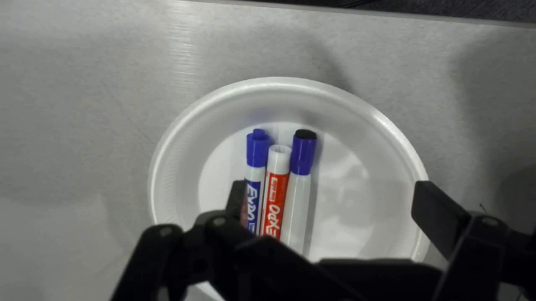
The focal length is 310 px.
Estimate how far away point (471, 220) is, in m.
0.12
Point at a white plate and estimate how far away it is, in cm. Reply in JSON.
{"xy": [176, 126], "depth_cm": 22.9}
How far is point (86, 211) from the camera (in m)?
0.31
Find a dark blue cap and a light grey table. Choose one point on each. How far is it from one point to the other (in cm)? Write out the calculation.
Dark blue cap: pixel (303, 155), depth ≈ 22.6 cm
Light grey table: pixel (84, 84), depth ≈ 25.5 cm
Difference across the image ≈ 18.8 cm
Depth difference = 25.5 - 22.6 = 2.9 cm
Straight-line distance = sqrt(difference across the image^2 + depth difference^2) = sqrt(18.8^2 + 2.9^2) = 19.0 cm
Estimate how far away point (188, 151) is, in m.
0.25
